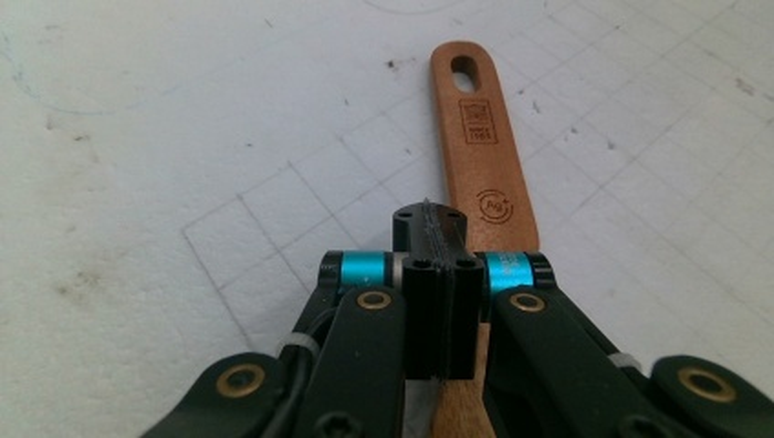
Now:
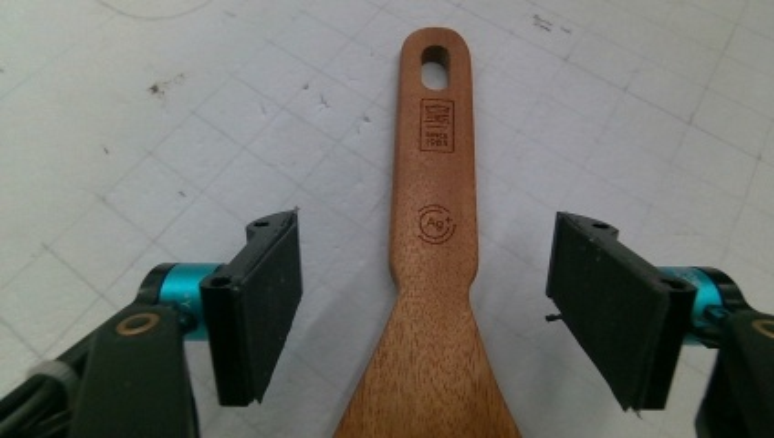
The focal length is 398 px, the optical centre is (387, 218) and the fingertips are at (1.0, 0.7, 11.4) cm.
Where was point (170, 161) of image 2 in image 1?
[400, 123]
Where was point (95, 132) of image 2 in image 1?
[339, 86]
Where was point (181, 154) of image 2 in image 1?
[410, 119]
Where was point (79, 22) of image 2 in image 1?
[334, 3]
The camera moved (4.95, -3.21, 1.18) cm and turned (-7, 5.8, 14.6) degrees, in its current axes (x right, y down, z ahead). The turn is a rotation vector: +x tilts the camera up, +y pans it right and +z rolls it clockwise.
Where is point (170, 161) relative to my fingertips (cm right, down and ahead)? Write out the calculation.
In image 1: (400, 123)
Lens distortion: small
Corrected for the turn = (400, 123) rotated by (7, -5.8, -14.6) degrees = (328, 75)
Shift in x = 328 - 170 = 158 px
Pixels from centre = 328 - 387 = -59 px
Depth = (focal length * move right - pixels from centre * move ahead) / shift = (398 * 4.95 - (-59) * 1.18) / 158 = (1970.1 - (-69.62)) / 158 = 2039.72 / 158 = 12.9 cm
Right of the camera = (x - centre x) * depth / focal length = (170 - 387) * 12.9 / 398 = -7.0 cm
Down from the camera = (y - centre y) * depth / focal length = (161 - 218) * 12.9 / 398 = -1.8 cm
Offset = (right, down, depth) - fingertips = (-7.0, -1.8, 12.9) - (1.0, 0.7, 11.4) = (-8.0, -2.5, 1.5) cm
Would the fingertips close on that exact spot? no
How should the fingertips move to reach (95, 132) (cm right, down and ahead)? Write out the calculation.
In image 1: (339, 86)
Lens distortion: small
Corrected for the turn = (339, 86) rotated by (7, -5.8, -14.6) degrees = (254, 50)
Shift in x = 254 - 95 = 159 px
Pixels from centre = 254 - 387 = -133 px
Depth = (focal length * move right - pixels from centre * move ahead) / shift = (398 * 4.95 - (-133) * 1.18) / 159 = (1970.1 - (-156.94)) / 159 = 2127.04 / 159 = 13.4 cm
Right of the camera = (x - centre x) * depth / focal length = (95 - 387) * 13.4 / 398 = -9.8 cm
Down from the camera = (y - centre y) * depth / focal length = (132 - 218) * 13.4 / 398 = -2.9 cm
Offset = (right, down, depth) - fingertips = (-9.8, -2.9, 13.4) - (1.0, 0.7, 11.4) = (-10.8, -3.6, 2.0) cm
Would the fingertips close on that exact spot? no
